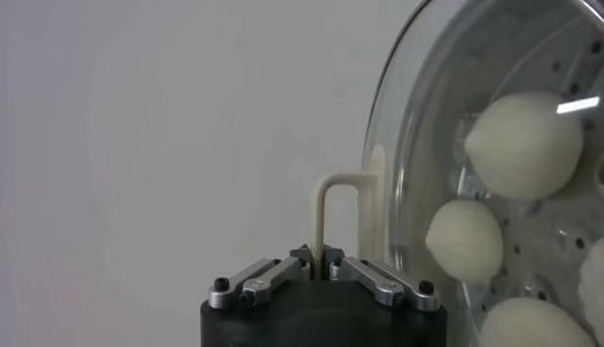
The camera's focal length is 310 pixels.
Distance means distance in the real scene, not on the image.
Measured point to point, point x=76, y=140 and point x=78, y=29 are 6.3 inches apart.
Of point x=575, y=257 and point x=315, y=136, the one in front from the camera's view is point x=575, y=257.
From the lens, point x=78, y=29 is about 17.6 inches away.
The camera's distance to point x=76, y=140 comes out to 18.0 inches.
In terms of distance to the camera, between point x=342, y=71 and point x=531, y=216 the larger belongs to point x=342, y=71.
By my estimate, point x=250, y=261 is 19.2 inches from the camera.
